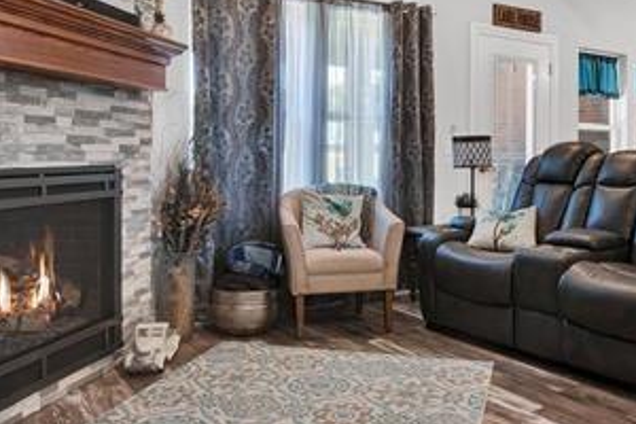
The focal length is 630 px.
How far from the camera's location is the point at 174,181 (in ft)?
12.9

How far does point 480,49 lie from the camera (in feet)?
16.4

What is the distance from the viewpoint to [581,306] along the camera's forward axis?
283 cm

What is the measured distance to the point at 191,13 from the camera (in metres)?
3.92

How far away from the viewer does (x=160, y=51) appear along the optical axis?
3.37 m

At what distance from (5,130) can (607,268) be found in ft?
8.88

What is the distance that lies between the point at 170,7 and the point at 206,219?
4.31 feet

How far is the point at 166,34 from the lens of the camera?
3422mm

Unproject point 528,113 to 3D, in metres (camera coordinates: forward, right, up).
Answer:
(5.37, 1.88, 0.88)

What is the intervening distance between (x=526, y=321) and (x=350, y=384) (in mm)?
963

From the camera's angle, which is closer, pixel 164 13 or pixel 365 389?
pixel 365 389

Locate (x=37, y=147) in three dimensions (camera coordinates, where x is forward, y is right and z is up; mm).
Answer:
(2844, -1166, 287)

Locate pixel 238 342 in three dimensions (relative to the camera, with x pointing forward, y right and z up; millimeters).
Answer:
(3745, -423, -720)

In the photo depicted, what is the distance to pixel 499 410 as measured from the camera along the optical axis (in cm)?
265

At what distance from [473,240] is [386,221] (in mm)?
550

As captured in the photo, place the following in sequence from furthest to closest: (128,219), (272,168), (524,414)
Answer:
(272,168), (128,219), (524,414)

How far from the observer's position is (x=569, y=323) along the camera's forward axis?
295cm

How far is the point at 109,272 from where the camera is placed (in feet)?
11.1

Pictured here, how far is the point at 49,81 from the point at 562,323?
260cm

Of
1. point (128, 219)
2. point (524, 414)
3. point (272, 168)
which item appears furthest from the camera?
point (272, 168)

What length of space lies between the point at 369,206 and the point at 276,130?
2.61 ft

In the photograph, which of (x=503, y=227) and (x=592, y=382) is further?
(x=503, y=227)

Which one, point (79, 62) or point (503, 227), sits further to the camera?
point (503, 227)
